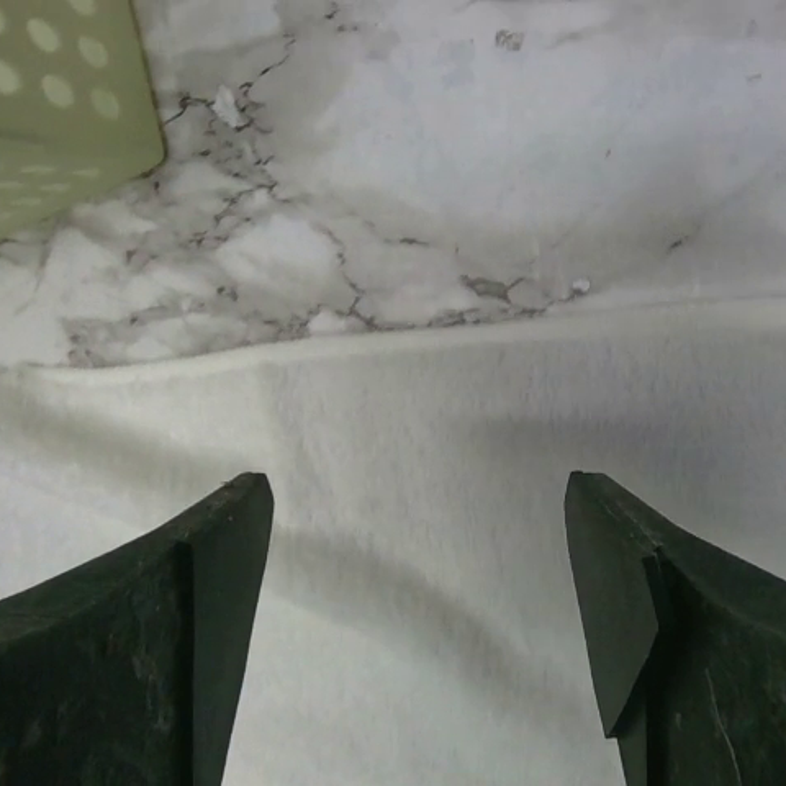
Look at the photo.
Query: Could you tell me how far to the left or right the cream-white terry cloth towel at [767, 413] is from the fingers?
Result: 80 mm to the right to line up with the cream-white terry cloth towel at [767, 413].
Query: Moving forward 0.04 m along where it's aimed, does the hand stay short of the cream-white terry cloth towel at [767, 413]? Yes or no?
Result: No
